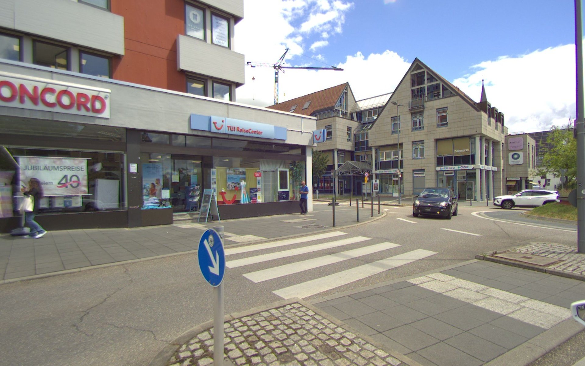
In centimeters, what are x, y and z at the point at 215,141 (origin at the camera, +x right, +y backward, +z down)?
(-369, -1396, -196)

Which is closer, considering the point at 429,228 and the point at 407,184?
the point at 429,228

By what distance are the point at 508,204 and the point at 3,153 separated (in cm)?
3408

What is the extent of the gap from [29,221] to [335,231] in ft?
28.4

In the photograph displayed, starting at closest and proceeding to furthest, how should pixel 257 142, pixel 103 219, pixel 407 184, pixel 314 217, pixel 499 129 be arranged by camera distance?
pixel 103 219 → pixel 314 217 → pixel 257 142 → pixel 407 184 → pixel 499 129

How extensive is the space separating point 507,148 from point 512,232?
3830cm

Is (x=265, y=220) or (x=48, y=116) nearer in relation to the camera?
(x=48, y=116)

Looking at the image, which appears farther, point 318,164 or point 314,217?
point 318,164

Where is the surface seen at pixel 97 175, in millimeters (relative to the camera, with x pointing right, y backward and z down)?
(-8659, -13185, -418)

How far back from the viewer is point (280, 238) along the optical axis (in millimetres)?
8565

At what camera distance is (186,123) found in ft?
39.4

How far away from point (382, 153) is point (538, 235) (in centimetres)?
3227

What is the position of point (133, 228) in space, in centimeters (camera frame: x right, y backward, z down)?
(-565, -1052, 146)

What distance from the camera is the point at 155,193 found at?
1209 centimetres

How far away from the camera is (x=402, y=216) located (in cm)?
1405

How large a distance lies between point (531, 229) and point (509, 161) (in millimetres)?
36328

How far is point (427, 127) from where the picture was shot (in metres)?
35.7

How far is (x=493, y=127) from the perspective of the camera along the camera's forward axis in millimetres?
37861

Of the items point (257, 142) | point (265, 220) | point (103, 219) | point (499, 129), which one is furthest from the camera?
point (499, 129)

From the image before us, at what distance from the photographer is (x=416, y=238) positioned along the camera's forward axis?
8.48 m

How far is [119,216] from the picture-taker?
10644 millimetres

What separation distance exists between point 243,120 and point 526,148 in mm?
44142

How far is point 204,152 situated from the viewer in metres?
12.7
